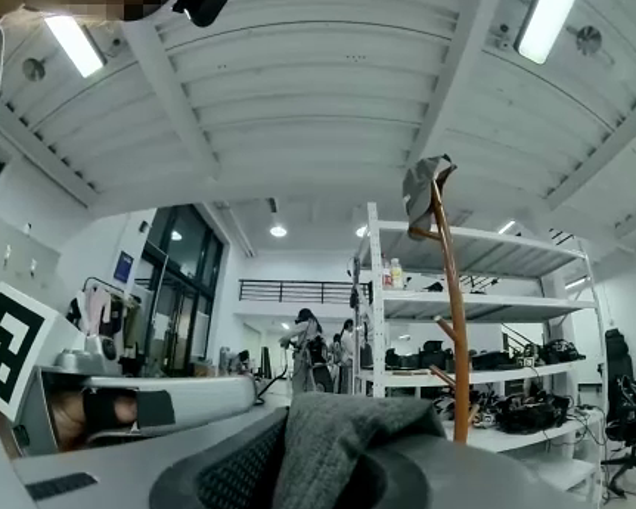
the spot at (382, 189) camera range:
214 centimeters
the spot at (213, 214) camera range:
538 centimeters
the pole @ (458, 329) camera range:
46 centimeters
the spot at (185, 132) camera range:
154 centimeters
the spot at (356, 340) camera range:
149 centimeters
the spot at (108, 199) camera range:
210 centimeters
